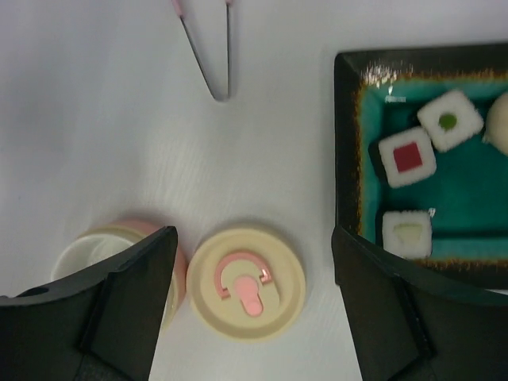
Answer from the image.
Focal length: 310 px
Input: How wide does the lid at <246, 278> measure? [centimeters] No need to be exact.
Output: 11
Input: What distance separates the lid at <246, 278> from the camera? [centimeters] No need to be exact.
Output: 29
